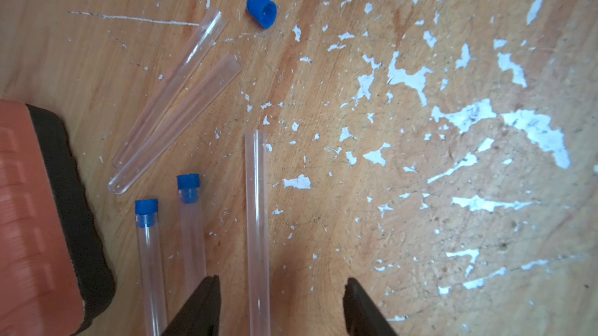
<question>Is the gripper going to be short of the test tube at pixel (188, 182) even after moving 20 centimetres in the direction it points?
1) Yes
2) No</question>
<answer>2</answer>
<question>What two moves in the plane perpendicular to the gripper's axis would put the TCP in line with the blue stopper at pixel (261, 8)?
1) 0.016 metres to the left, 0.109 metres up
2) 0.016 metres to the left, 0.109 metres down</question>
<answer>1</answer>
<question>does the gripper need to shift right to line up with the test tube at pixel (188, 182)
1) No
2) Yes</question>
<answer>1</answer>
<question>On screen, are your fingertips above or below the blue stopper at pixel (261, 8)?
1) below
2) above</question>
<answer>1</answer>
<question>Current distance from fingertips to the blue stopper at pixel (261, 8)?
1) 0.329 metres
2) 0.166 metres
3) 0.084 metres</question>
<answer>2</answer>
